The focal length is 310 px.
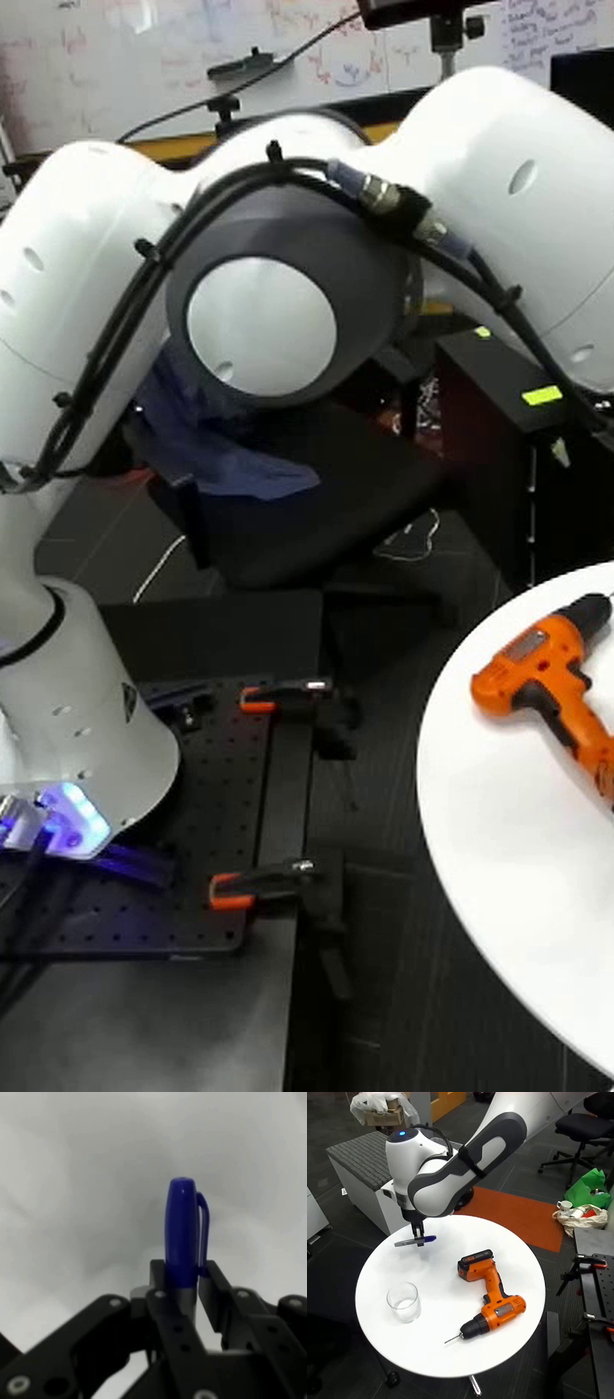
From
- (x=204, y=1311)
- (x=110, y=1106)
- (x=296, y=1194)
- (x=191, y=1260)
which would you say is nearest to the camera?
(x=191, y=1260)

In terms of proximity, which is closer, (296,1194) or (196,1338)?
(196,1338)

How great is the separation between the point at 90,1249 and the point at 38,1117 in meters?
0.103

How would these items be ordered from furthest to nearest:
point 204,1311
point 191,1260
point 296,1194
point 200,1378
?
point 204,1311 > point 296,1194 > point 191,1260 > point 200,1378

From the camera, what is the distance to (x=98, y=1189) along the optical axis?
229 millimetres

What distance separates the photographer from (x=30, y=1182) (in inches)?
8.86

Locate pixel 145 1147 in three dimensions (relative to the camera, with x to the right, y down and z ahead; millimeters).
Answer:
(-6, -68, 218)

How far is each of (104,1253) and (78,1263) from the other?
0.023 metres

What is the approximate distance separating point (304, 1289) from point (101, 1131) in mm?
199

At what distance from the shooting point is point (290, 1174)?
228 mm

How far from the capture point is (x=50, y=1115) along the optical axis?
0.208 meters

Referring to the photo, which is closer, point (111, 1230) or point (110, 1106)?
point (110, 1106)

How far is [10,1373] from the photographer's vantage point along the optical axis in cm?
8.2

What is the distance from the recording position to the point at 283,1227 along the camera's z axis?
0.795ft

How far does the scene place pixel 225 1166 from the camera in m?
0.224

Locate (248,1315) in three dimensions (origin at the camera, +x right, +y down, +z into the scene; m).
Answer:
(0.032, 0.024, 0.110)

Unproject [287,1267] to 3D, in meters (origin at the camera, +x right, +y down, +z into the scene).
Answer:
(0.103, 0.017, 0.254)

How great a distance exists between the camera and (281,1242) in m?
0.246

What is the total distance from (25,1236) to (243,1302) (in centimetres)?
18.1

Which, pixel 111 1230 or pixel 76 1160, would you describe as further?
pixel 111 1230

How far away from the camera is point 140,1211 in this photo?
23.6 cm

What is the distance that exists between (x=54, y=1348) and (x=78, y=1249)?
6.29 inches

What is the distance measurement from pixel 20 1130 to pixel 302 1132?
19.0 cm
